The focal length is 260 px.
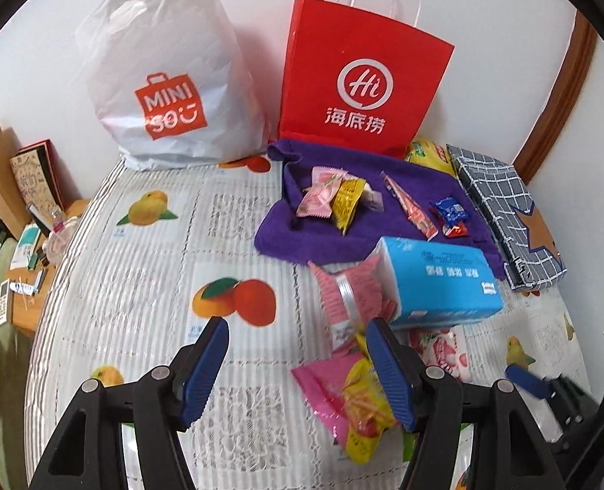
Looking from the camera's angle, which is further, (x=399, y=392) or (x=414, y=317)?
(x=414, y=317)

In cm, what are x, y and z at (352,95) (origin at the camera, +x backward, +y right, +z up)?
(-33.8, 7.6, 22.5)

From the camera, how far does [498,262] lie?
31.5 cm

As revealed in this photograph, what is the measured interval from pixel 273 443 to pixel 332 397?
64mm

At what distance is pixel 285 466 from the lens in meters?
0.151

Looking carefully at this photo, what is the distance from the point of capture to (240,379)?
0.198m

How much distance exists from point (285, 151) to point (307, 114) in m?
0.073

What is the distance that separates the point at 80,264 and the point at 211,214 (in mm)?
183

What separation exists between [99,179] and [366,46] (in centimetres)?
64.7

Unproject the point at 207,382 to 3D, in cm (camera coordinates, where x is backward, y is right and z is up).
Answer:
(-8.0, -3.4, -4.9)

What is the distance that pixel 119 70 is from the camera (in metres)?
0.211

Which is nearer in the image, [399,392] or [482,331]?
[399,392]

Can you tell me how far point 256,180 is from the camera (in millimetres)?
370

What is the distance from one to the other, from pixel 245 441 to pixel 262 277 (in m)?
0.164

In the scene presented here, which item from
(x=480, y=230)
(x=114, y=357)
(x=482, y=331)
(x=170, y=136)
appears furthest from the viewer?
(x=480, y=230)

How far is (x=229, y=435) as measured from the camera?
0.530 feet

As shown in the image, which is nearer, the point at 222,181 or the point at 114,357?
the point at 114,357

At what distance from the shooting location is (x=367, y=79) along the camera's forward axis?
12.45 inches

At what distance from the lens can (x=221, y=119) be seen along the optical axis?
311 millimetres

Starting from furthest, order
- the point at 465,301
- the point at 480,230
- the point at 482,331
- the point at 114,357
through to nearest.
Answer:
the point at 480,230
the point at 482,331
the point at 465,301
the point at 114,357

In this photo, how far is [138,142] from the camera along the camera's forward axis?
30.6cm

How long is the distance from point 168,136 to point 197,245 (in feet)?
0.566

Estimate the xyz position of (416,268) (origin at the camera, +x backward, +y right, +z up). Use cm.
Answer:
(-23.3, 11.1, -2.2)
